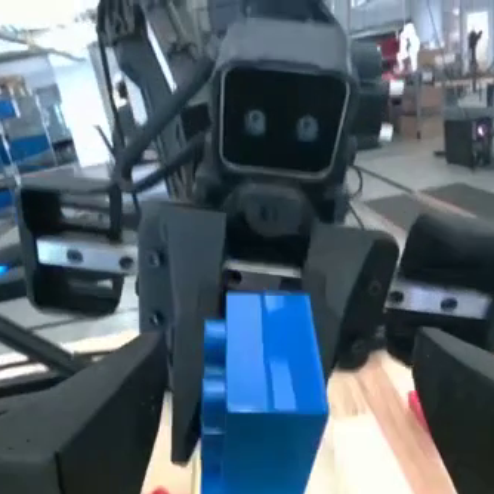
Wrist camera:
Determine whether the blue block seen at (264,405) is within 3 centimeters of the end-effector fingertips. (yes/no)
Yes
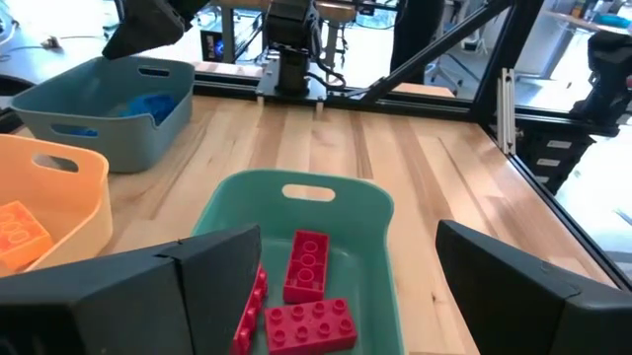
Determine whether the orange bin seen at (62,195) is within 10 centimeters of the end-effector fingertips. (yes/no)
No
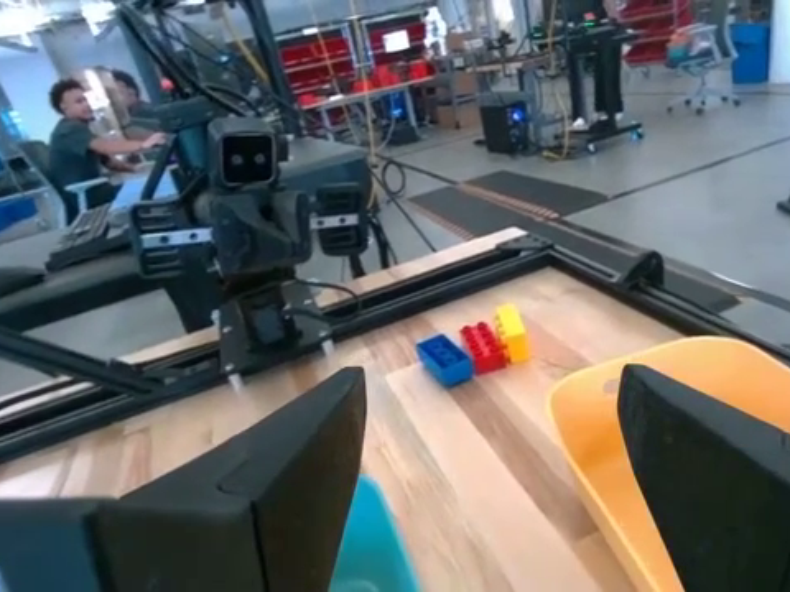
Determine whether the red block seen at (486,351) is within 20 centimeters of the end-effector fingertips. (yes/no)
No
